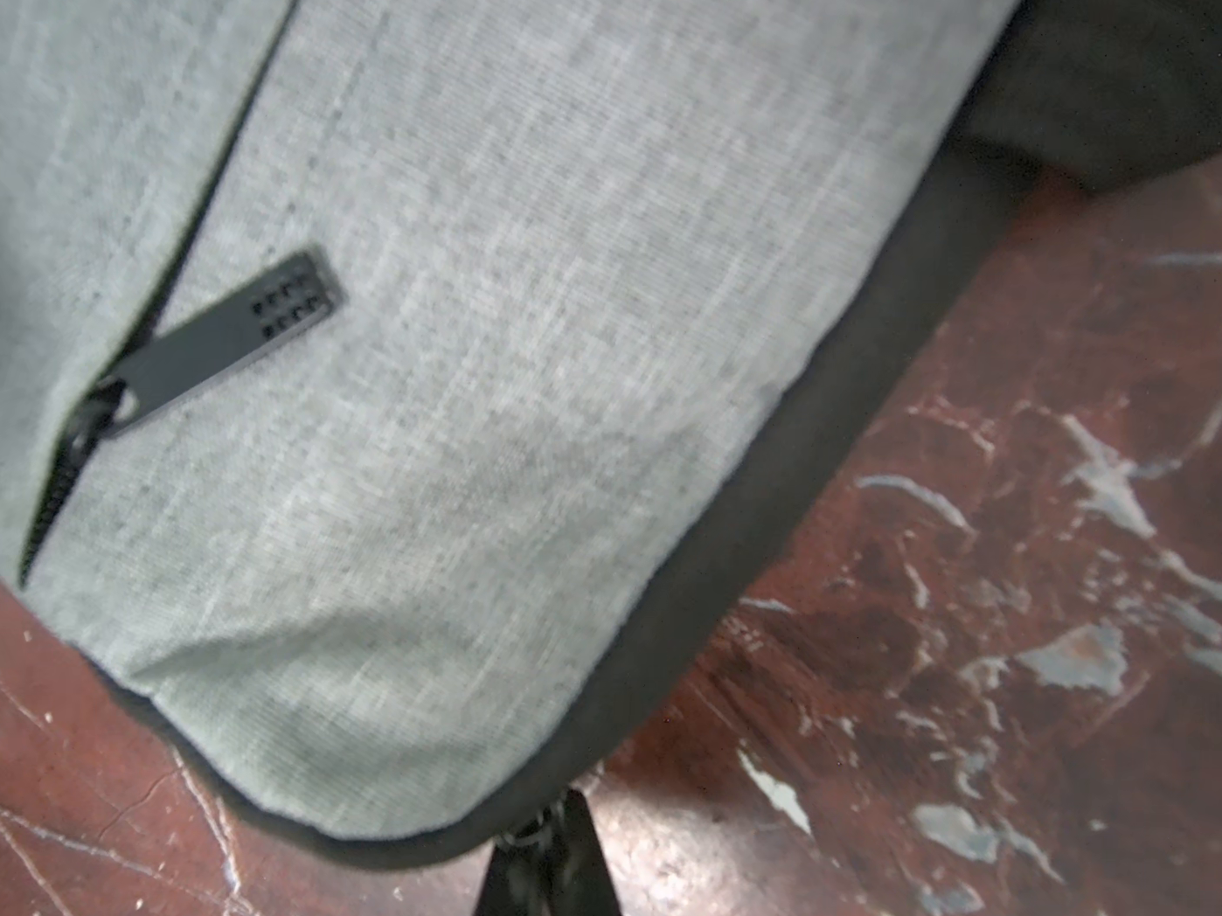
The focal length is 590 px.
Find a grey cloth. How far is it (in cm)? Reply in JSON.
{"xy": [594, 170], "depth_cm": 7.8}
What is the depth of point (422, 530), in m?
0.09
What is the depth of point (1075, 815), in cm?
9.2
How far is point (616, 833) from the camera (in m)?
0.11
